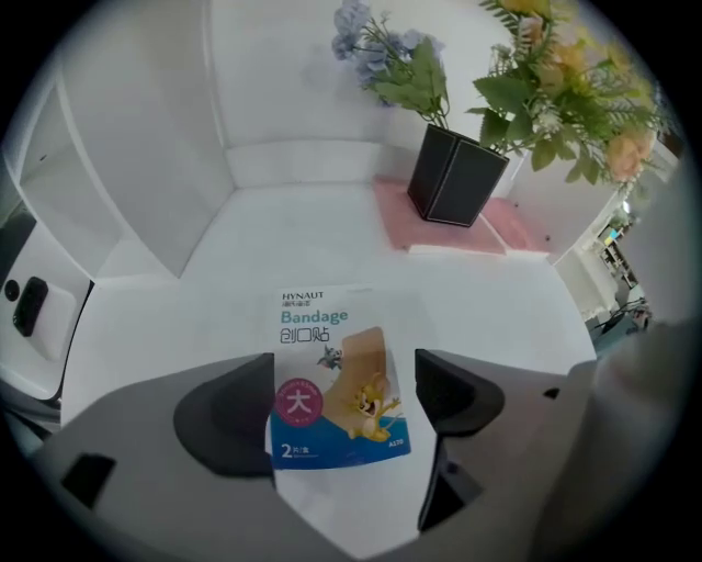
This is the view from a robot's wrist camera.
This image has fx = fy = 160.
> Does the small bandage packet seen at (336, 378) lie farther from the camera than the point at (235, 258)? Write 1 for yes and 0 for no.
0
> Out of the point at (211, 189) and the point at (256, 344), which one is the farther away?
It would be the point at (211, 189).
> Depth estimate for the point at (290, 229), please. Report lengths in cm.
It's about 20.8 centimetres away.
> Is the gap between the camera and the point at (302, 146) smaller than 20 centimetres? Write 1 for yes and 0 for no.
0
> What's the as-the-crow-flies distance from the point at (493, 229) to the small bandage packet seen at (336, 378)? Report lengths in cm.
That's roughly 34.2 centimetres.
